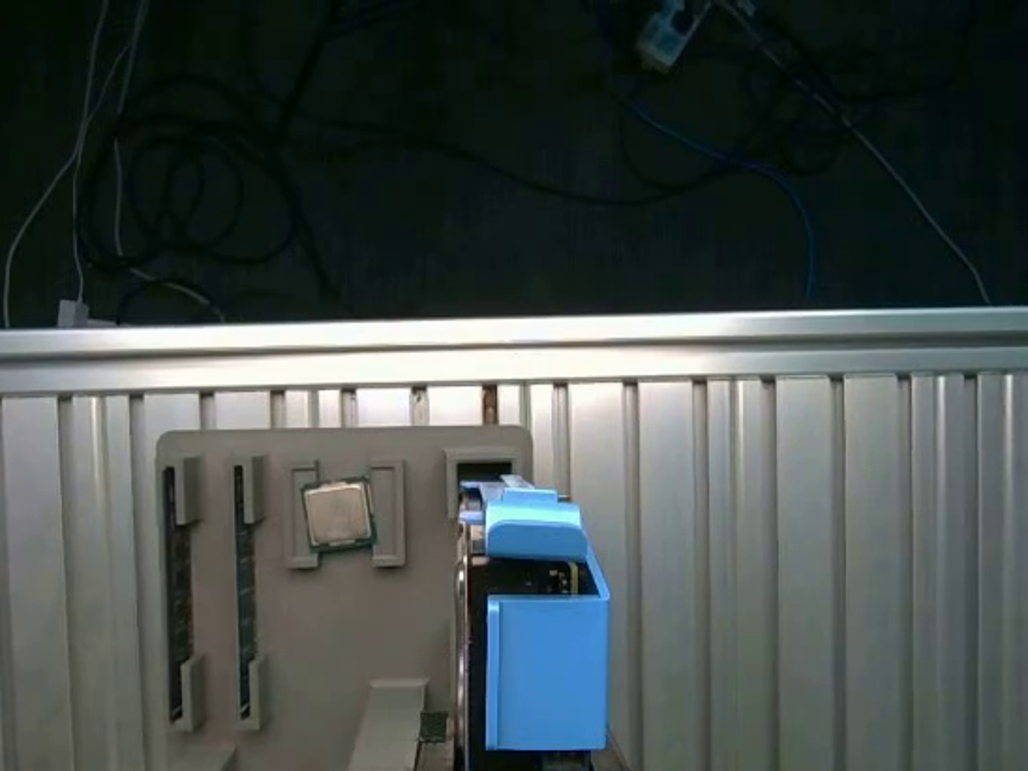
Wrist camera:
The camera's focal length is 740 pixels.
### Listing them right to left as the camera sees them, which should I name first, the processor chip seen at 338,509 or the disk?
the disk

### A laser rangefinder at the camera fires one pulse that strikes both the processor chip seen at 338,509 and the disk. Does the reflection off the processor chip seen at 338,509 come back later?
yes

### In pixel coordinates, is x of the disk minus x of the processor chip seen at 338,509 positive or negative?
positive

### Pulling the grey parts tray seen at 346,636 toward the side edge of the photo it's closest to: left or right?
left

